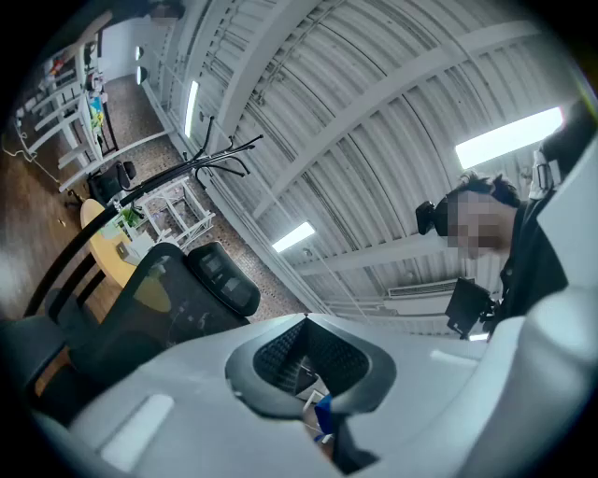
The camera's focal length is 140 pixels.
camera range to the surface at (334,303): 3.468 metres
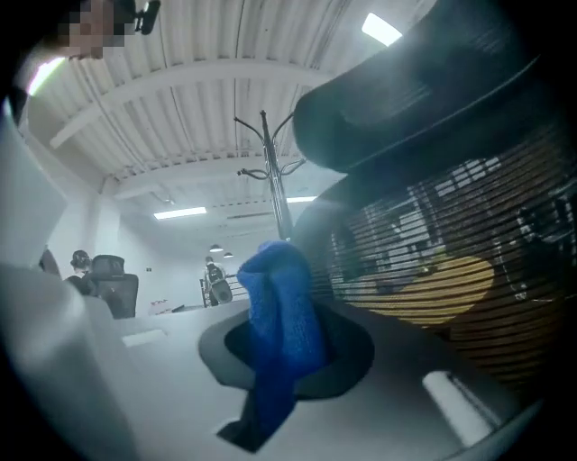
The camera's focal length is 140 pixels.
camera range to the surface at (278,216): 0.503 metres
